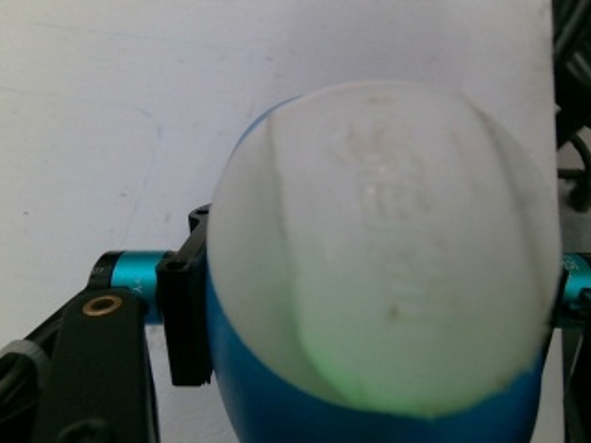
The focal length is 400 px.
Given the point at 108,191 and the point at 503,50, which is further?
the point at 503,50

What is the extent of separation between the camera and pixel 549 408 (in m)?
0.235

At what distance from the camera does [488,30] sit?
0.337 metres

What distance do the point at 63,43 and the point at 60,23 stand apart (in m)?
0.024

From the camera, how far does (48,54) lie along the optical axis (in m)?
0.346

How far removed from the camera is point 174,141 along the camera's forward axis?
0.312 metres

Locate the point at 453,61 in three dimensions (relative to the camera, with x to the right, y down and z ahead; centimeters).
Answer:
(13.1, -13.2, 32.7)

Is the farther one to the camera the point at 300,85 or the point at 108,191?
the point at 300,85

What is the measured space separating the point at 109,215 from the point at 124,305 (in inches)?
9.48

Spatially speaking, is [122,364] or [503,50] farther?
[503,50]

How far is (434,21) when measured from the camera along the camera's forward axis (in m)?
0.342

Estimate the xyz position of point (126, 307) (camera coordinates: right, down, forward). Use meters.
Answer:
(-0.031, 0.016, 0.074)

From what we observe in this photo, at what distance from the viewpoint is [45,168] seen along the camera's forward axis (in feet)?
1.009

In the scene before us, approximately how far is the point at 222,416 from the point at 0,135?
10.80 inches

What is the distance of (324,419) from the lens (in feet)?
0.230

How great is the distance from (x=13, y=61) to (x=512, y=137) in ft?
1.351

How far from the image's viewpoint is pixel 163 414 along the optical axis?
243 mm

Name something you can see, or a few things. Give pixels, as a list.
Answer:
- white cap (386, 250)
